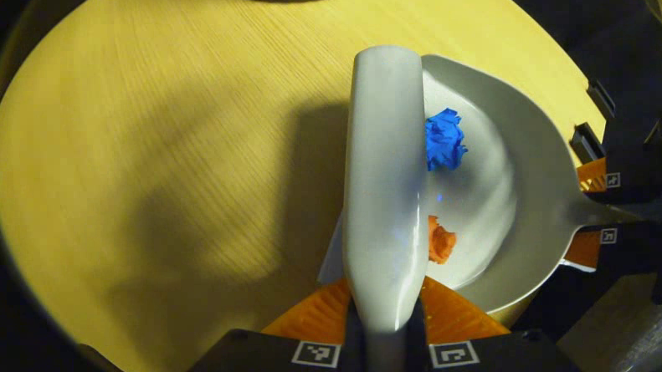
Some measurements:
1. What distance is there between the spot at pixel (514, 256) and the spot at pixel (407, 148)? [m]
0.159 m
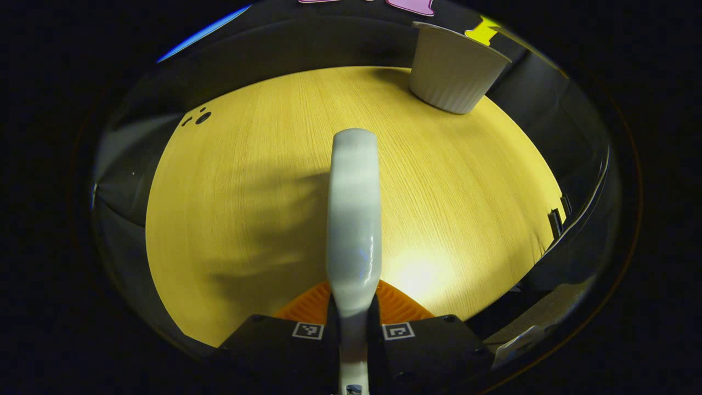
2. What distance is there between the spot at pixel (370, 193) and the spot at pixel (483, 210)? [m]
0.235 m
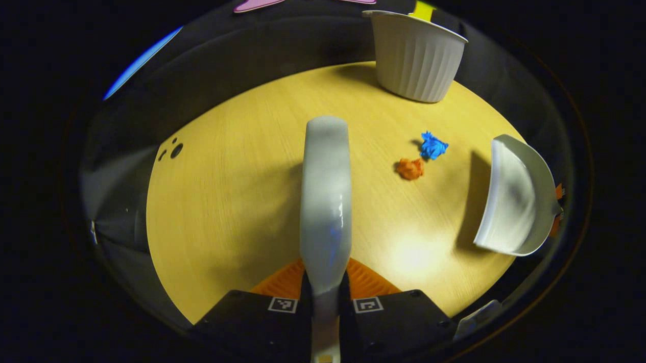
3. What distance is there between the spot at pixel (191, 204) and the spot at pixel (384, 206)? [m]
0.303 m
